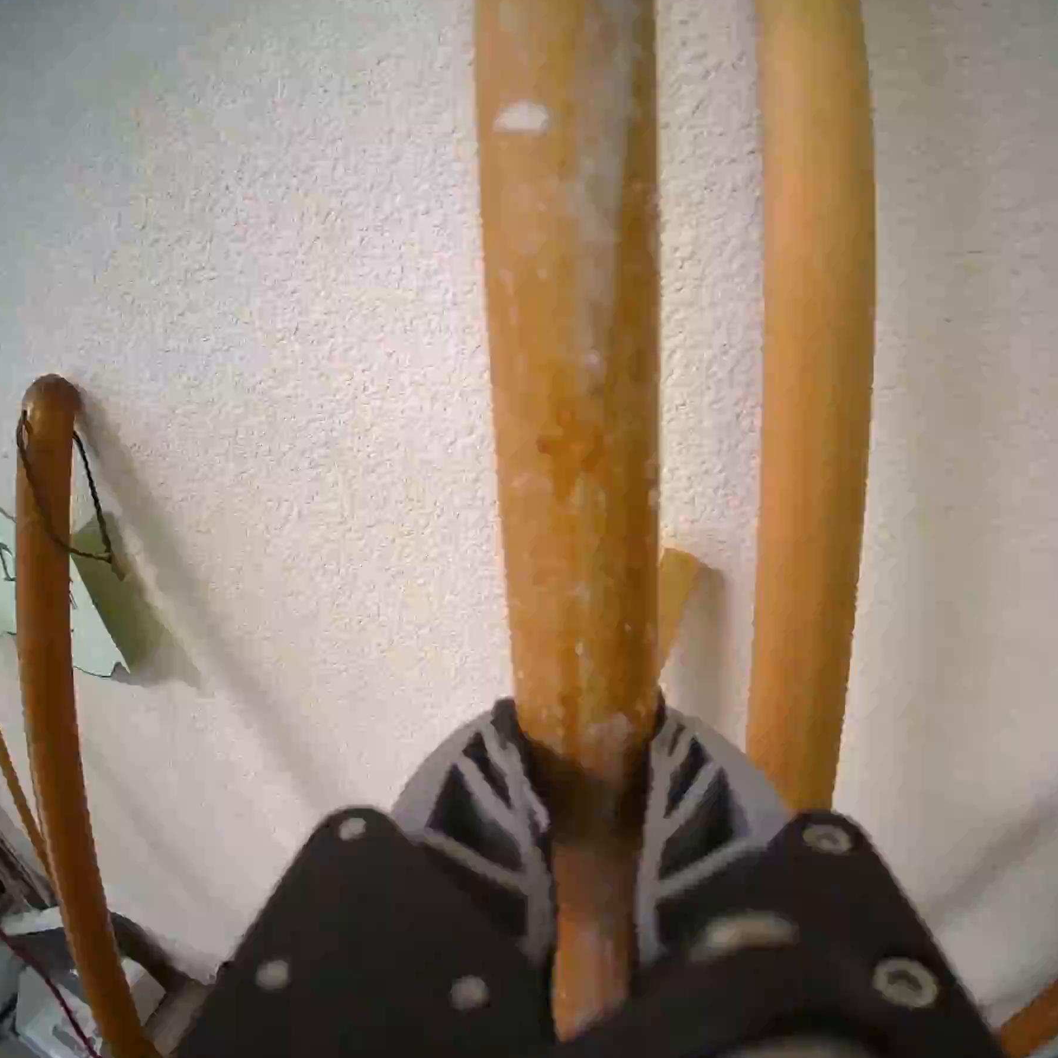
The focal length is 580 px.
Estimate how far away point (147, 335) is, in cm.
26.5
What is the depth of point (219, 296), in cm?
24.9
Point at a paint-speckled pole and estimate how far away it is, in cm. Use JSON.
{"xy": [566, 396], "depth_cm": 7.8}
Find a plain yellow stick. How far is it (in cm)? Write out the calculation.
Position in the image: (813, 396)
Opposite edges: (763, 396), (871, 397)
Size in the image = √((871 − 763)² + (397 − 396)²) = 108 px
True size ≈ 2.9 cm
Depth = focal length × true size / size in the image = 580 × 2.9 / 108 = 15.6 cm
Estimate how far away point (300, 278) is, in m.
0.238
